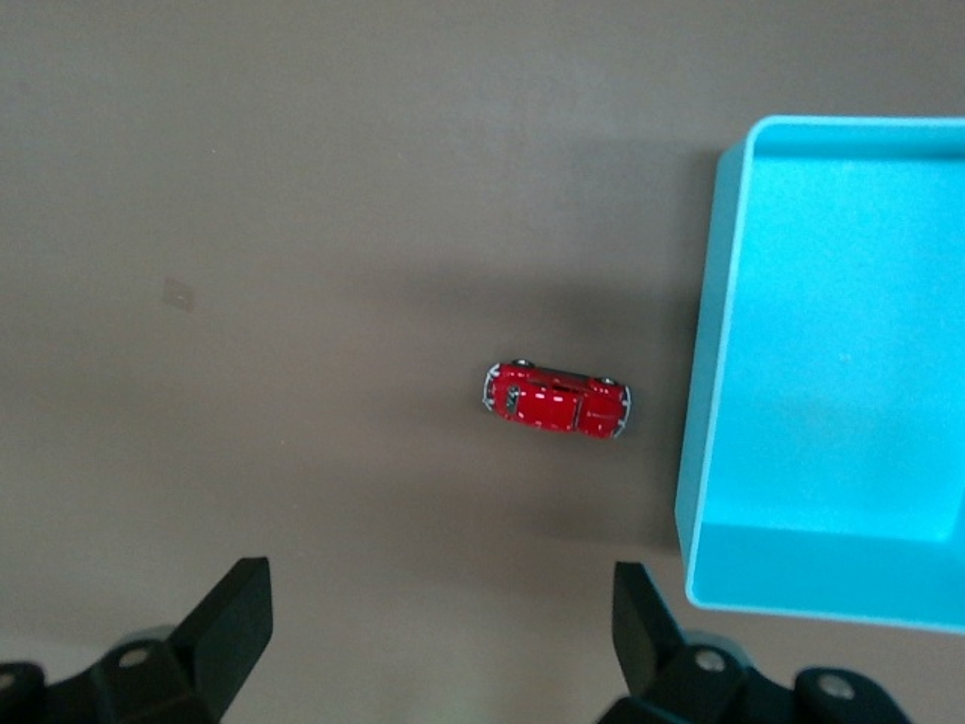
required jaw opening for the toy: 48 mm
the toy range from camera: 445 mm
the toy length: 115 mm
